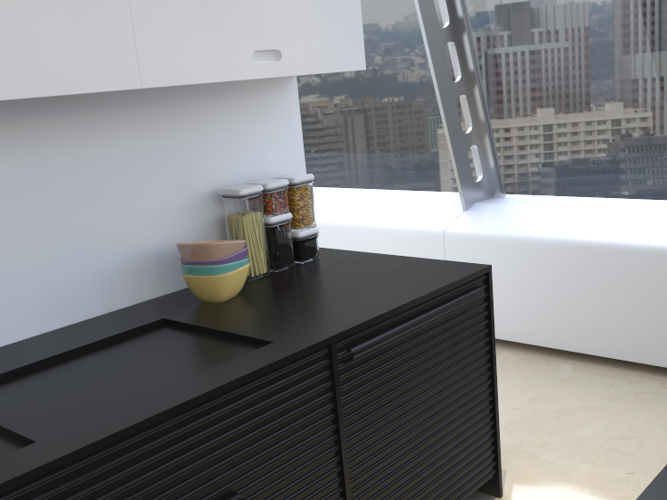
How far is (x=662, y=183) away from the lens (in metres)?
3.99

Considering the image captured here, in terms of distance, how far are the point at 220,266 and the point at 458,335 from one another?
0.78 m

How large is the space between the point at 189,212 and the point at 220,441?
1082 millimetres

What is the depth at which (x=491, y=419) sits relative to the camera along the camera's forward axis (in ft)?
9.03

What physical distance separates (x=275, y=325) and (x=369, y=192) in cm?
320

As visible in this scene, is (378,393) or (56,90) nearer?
(56,90)

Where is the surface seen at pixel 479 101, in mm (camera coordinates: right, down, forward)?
(809, -821, 4422)

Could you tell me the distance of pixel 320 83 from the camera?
516 cm

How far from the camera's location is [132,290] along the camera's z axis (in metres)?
2.59

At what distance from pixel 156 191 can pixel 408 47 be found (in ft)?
7.87

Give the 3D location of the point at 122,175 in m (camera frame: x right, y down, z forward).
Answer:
(-0.66, -0.23, 2.53)

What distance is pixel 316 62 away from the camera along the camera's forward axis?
2.64 meters

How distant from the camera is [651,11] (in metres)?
3.62

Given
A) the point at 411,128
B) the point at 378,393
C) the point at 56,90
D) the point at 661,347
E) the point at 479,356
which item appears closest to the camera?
the point at 56,90

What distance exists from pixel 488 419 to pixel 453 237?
173 cm

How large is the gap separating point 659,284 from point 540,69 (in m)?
1.28

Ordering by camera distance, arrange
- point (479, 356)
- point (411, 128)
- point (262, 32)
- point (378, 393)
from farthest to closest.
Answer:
1. point (411, 128)
2. point (479, 356)
3. point (262, 32)
4. point (378, 393)

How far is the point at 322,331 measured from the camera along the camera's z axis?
2.13 m

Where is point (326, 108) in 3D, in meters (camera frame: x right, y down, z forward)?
(-0.04, -0.92, 5.24)

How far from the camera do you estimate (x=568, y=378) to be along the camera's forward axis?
3808 millimetres

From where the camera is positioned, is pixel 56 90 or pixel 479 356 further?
pixel 479 356

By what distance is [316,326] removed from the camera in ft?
7.13

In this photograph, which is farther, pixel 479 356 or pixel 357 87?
pixel 357 87
